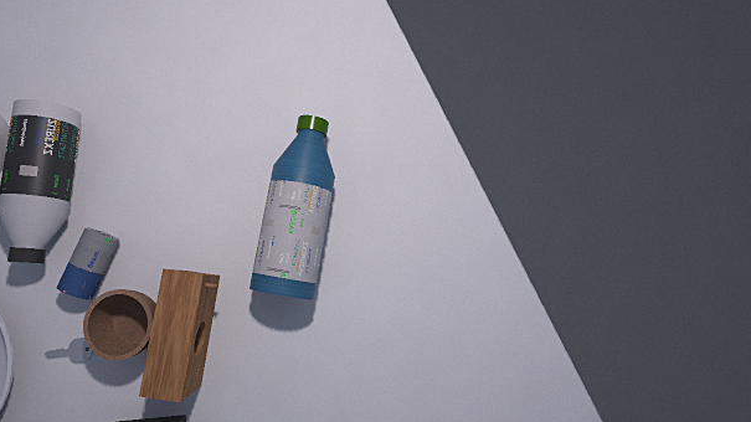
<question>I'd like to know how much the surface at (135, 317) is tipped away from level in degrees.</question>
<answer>~0°</answer>
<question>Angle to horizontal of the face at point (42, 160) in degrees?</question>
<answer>~35°</answer>
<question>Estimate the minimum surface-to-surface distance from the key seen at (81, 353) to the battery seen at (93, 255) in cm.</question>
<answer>~3.8 cm</answer>
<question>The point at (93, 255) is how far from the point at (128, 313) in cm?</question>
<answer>~6.5 cm</answer>
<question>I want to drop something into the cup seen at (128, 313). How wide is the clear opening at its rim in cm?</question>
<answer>~5.3 cm</answer>
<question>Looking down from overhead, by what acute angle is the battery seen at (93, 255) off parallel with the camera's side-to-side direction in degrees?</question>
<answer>~69°</answer>
